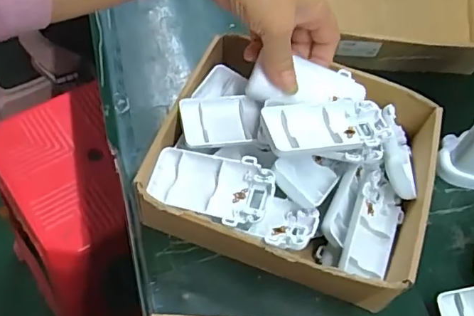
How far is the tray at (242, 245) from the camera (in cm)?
40.6
